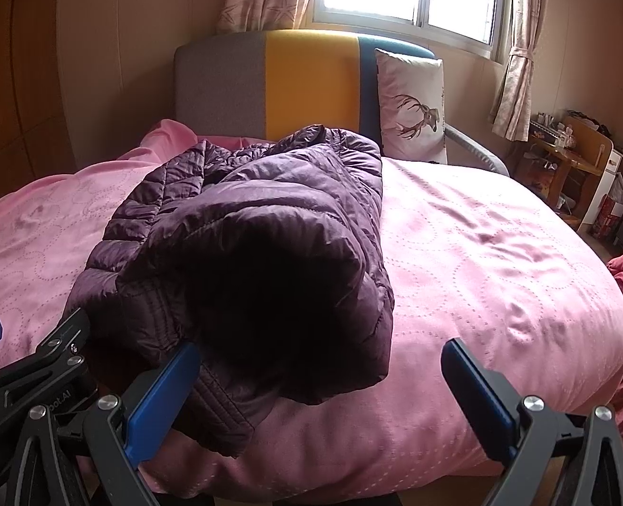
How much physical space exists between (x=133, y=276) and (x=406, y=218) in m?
0.435

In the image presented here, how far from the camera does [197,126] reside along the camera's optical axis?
104.2 cm

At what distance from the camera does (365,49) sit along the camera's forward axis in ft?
3.309

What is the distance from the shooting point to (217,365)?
150 mm

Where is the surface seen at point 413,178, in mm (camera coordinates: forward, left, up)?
(615, -227, 168)

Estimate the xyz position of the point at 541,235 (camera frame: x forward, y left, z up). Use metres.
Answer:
(0.475, -0.486, 0.040)

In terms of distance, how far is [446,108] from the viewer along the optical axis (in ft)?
4.678

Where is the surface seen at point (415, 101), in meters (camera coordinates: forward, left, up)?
(1.019, -0.418, 0.620)

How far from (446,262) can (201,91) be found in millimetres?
1097

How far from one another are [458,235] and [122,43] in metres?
1.635

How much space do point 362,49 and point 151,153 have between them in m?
0.931

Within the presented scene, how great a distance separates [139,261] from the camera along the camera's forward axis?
0.119 metres

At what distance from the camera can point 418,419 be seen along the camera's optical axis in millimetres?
222

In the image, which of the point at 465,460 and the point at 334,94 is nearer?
the point at 465,460

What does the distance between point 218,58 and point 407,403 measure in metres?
1.252

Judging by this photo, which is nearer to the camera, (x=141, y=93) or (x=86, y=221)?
(x=86, y=221)

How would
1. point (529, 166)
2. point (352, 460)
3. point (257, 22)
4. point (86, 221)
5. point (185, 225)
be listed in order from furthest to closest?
point (529, 166) → point (257, 22) → point (86, 221) → point (352, 460) → point (185, 225)

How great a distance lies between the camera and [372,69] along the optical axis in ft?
3.436

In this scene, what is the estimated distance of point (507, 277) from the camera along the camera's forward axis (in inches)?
14.14

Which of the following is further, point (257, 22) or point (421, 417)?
point (257, 22)

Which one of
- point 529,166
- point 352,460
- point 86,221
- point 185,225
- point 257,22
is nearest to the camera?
point 185,225

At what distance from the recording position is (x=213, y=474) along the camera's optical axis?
0.186 m

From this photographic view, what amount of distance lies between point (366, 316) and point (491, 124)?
197.1cm
